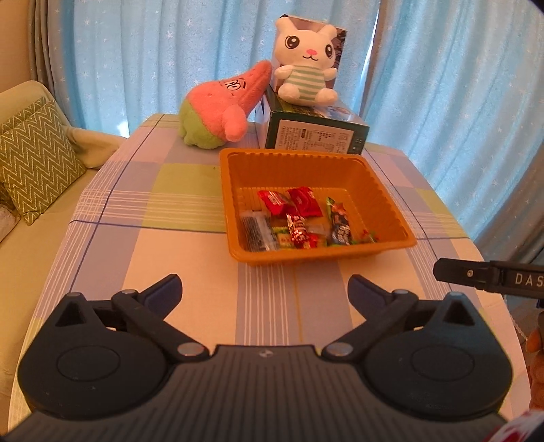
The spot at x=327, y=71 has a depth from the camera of 41.7 centimetres.
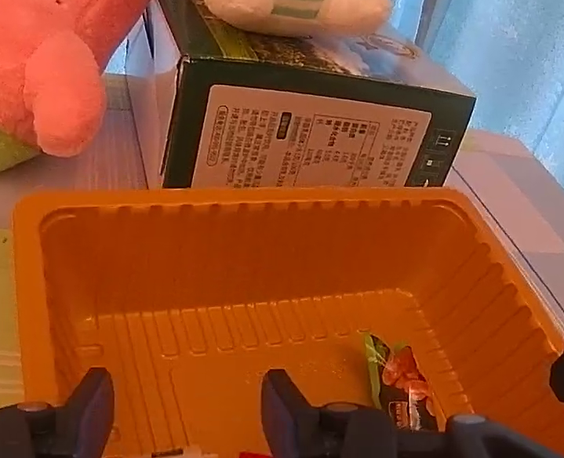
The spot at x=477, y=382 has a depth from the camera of 32.5 centimetres.
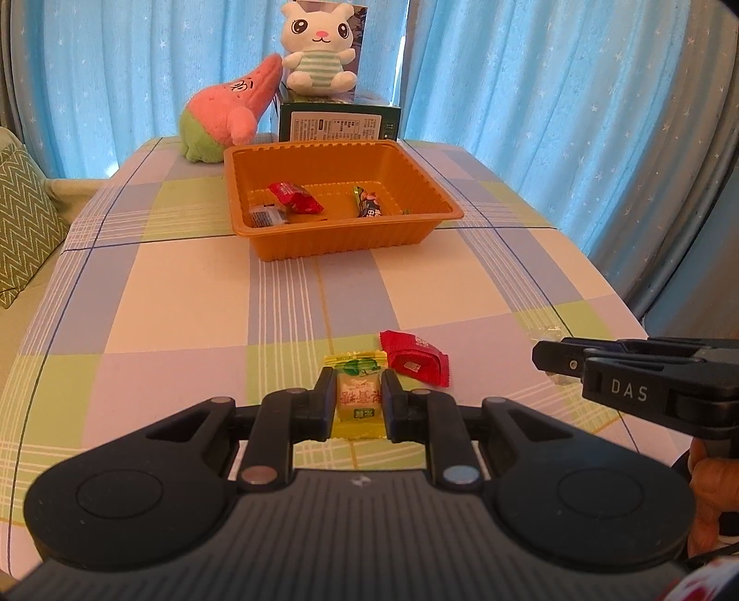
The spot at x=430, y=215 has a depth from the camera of 38.5 centimetres.
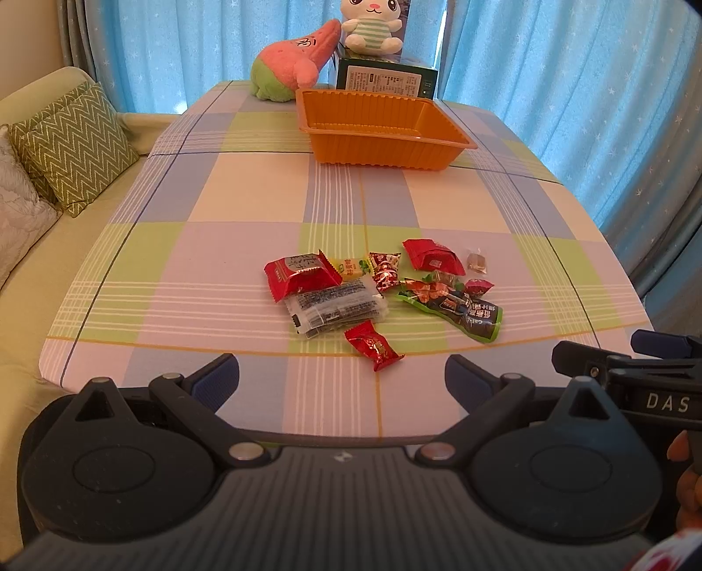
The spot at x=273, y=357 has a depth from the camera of 27.0 centimetres.
